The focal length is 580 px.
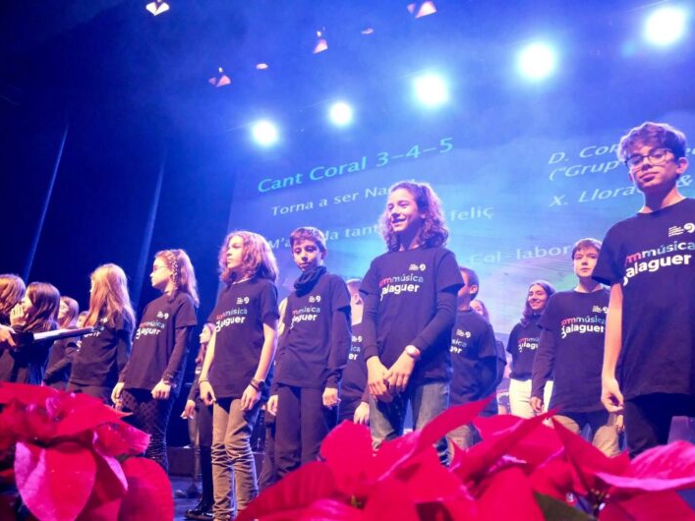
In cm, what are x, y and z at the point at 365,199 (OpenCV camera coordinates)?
(18, -61, 576)

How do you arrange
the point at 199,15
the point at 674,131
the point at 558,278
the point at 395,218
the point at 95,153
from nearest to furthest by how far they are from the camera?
the point at 674,131, the point at 395,218, the point at 558,278, the point at 199,15, the point at 95,153

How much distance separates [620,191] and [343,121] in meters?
3.20

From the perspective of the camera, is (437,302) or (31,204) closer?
(437,302)

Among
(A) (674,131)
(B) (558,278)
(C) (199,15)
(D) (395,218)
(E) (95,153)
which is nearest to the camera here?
(A) (674,131)

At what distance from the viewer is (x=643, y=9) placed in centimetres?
497

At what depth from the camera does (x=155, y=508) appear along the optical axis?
0.37 meters

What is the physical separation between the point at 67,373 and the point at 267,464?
91.6 inches

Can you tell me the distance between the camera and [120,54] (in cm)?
599

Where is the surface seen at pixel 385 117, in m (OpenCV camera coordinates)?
(0.41, -1.54, 6.24)

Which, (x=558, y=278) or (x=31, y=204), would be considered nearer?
(x=558, y=278)

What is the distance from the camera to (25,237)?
5950mm

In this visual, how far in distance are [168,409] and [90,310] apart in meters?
0.89

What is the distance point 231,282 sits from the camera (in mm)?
3328

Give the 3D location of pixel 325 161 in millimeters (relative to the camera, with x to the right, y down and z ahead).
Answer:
(-239, -1094, 6419)

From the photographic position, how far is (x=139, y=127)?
702 centimetres

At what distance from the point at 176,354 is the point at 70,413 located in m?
2.89

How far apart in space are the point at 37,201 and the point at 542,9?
209 inches

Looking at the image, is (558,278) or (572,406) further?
(558,278)

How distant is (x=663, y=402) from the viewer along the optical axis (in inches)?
66.5

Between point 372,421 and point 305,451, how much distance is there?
61 cm

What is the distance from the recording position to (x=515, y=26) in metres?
5.38

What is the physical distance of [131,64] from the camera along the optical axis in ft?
20.2
